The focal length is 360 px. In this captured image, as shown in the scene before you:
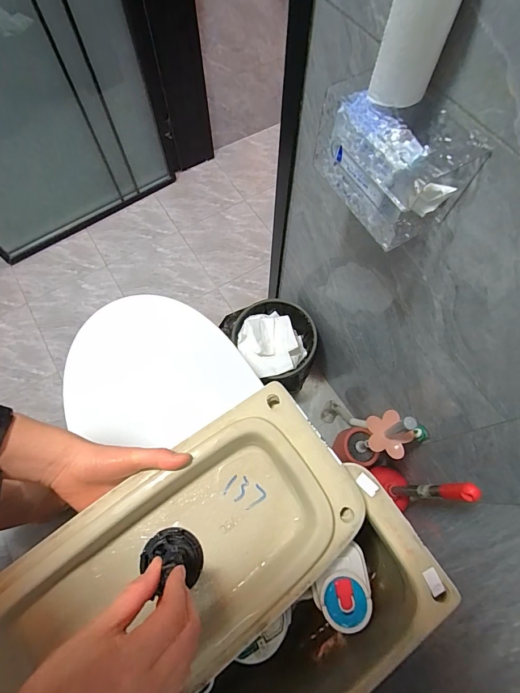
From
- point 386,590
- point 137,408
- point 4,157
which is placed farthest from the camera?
point 4,157

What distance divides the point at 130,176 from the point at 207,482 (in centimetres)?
153.5

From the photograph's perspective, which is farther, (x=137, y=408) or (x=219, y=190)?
(x=219, y=190)

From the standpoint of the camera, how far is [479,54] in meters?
0.342

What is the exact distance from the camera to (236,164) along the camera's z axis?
161.6cm

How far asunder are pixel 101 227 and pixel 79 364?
2.856ft

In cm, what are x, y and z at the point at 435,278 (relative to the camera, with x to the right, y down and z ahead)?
(26.1, -10.2, 52.9)

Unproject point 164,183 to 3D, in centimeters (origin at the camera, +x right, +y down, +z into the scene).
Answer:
(-41.3, -70.4, 153.8)

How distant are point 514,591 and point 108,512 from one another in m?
0.490

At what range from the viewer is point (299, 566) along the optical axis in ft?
1.071

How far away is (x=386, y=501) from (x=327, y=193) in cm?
52.8

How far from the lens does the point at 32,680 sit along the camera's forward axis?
226 millimetres

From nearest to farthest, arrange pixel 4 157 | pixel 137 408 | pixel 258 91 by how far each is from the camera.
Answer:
pixel 137 408 < pixel 258 91 < pixel 4 157

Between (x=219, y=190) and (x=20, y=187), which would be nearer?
(x=219, y=190)

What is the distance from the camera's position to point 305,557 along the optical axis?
0.329 meters

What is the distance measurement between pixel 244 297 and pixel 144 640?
3.824ft

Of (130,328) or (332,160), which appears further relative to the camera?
(130,328)

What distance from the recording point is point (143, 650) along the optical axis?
0.223 metres

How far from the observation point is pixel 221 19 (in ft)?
4.056

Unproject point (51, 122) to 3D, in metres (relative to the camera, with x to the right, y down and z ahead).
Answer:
(-1.015, -1.089, 1.733)

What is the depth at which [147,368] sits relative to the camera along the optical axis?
0.837 meters

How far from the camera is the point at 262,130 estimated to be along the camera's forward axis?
5.383 feet

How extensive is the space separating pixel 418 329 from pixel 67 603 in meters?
0.611
